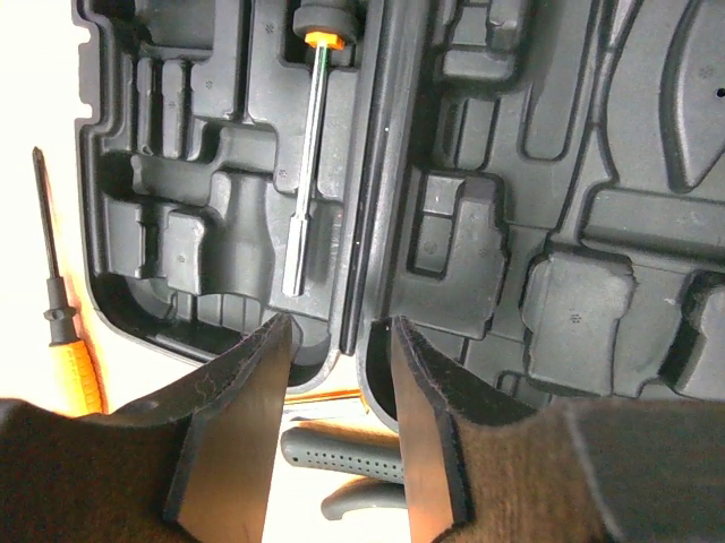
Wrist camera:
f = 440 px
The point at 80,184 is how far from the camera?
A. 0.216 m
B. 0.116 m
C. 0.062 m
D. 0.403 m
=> A
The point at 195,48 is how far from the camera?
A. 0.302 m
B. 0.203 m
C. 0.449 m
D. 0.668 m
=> B
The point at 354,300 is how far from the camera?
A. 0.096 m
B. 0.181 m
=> B
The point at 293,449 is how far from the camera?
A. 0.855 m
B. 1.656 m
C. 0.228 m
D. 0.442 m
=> C
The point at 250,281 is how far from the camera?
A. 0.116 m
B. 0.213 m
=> B
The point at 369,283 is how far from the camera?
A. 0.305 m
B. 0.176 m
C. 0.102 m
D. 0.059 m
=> B
